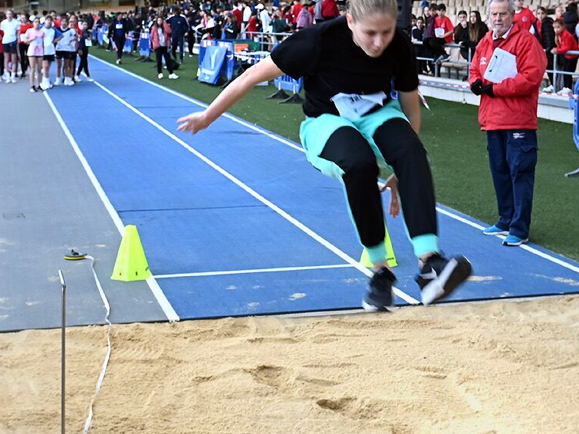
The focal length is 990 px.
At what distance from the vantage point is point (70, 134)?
1591 centimetres

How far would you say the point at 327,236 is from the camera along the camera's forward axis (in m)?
8.62

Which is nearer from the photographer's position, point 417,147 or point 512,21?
point 417,147

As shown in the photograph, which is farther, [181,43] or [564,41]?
[181,43]

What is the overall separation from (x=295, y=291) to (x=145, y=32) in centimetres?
3430

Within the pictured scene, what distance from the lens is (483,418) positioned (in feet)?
14.8

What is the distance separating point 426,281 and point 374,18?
1309 millimetres

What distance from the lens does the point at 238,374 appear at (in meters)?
5.02

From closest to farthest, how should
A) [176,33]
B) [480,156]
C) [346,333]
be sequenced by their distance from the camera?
[346,333]
[480,156]
[176,33]

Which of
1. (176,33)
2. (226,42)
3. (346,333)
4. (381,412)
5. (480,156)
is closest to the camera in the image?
(381,412)

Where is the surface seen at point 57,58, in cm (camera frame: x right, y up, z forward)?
(-612, 419, 2585)

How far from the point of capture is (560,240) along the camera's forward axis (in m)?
8.51

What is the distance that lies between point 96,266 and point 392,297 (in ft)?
9.04

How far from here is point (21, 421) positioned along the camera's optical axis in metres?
4.50

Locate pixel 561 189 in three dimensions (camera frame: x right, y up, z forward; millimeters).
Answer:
(2992, 304, 10904)

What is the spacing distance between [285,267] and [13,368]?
8.89 feet

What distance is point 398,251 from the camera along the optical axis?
26.5 ft

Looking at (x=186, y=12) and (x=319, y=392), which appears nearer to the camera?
(x=319, y=392)

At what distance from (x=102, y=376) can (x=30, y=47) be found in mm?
21355

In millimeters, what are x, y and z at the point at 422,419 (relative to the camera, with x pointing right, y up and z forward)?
(591, -897, 4488)

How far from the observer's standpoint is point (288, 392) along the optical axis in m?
4.79

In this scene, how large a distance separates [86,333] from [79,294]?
95 cm

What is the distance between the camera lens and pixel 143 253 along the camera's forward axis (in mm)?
7466
